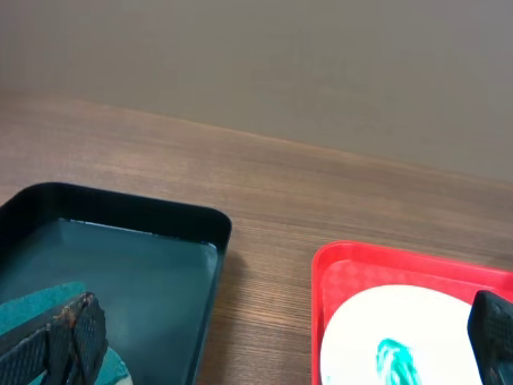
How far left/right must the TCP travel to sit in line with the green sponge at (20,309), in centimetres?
16.5 cm to the left
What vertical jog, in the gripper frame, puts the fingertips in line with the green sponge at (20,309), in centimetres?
9.8 cm down
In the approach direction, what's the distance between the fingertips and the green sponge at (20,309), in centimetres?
9.7 cm
